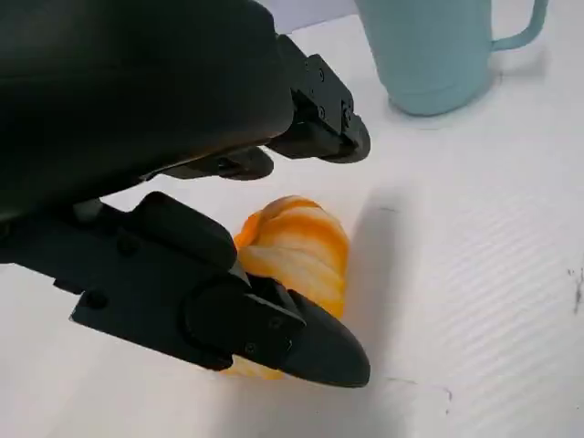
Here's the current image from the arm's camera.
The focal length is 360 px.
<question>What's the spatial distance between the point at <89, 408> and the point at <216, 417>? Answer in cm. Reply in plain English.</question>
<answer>The vector from the point at <89, 408> to the point at <216, 417> has a length of 9.9 cm.</answer>
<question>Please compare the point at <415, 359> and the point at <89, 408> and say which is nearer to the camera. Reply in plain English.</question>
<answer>Of the two, the point at <415, 359> and the point at <89, 408>, the one nearest the camera is the point at <415, 359>.</answer>
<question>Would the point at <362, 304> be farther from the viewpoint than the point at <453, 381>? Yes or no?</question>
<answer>Yes.</answer>
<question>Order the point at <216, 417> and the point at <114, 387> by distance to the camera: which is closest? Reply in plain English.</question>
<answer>Of the point at <216, 417> and the point at <114, 387>, the camera is closer to the point at <216, 417>.</answer>
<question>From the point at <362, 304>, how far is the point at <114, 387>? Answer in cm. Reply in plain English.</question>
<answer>Going straight from the point at <362, 304> to the point at <114, 387> covers 16.9 cm.</answer>
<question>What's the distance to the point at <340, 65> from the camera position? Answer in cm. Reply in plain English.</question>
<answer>The distance from the camera to the point at <340, 65> is 38.8 cm.</answer>
